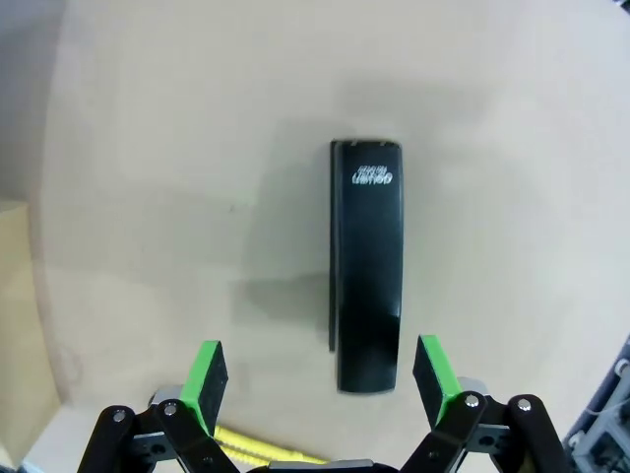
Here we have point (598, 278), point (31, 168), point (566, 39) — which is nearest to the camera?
point (566, 39)

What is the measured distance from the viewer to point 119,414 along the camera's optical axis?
86 millimetres

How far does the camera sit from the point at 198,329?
206 millimetres

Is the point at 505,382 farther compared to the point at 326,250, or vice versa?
the point at 505,382

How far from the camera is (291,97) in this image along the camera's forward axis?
170mm

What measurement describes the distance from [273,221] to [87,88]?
139 mm

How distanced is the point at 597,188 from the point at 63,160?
0.340 metres

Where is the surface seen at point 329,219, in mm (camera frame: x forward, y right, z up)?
(187, 7, 12)

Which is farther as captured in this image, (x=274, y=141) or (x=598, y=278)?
(x=598, y=278)

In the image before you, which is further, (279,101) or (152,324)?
(152,324)

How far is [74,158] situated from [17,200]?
6.3 cm

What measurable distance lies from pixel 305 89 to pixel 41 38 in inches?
7.15

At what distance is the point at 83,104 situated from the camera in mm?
168

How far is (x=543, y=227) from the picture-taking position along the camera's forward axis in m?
0.188

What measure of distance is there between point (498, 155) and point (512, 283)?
0.261ft

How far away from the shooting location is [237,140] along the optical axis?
6.91 inches

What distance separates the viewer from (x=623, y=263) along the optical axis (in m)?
0.196

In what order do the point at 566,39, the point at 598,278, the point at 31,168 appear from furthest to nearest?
1. the point at 598,278
2. the point at 31,168
3. the point at 566,39

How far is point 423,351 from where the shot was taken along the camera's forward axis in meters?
0.126

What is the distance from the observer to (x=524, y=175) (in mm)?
180

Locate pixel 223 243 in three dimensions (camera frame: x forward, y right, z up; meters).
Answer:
(0.191, -0.050, -0.001)

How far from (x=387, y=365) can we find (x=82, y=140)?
0.207m

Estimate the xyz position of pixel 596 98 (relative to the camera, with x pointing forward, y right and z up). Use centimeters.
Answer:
(16.4, 18.0, 9.3)
